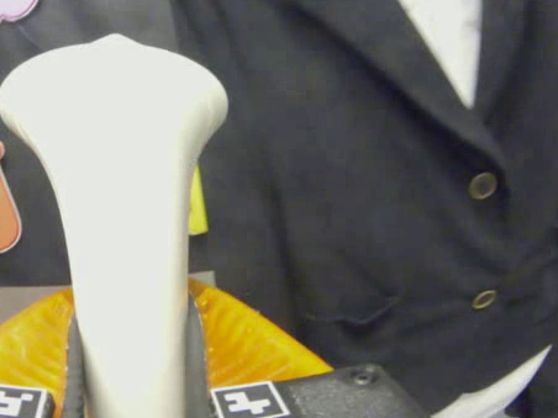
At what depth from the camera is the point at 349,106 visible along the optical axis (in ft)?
0.85

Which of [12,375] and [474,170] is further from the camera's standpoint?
[474,170]

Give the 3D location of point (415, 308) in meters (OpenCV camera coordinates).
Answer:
(0.120, 0.099, 0.309)

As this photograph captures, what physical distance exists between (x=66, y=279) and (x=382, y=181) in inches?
30.75

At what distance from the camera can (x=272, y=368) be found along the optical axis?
0.09 m

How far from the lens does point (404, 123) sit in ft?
0.88

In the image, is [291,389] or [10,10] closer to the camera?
[291,389]

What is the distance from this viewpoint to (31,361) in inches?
3.05

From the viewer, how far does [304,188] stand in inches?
10.90

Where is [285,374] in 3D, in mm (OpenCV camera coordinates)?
(5, 46, 90)

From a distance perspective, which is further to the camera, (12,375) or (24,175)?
(24,175)

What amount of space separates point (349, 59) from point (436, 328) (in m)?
0.26

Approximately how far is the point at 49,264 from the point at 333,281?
0.73m

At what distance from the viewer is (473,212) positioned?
29.2cm

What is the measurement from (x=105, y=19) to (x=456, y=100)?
0.65m

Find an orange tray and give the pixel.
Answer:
[12, 349]

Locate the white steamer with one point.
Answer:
(119, 217)

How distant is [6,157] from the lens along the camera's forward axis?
66.6 centimetres

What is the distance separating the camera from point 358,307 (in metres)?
0.31

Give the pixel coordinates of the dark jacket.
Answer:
(375, 168)
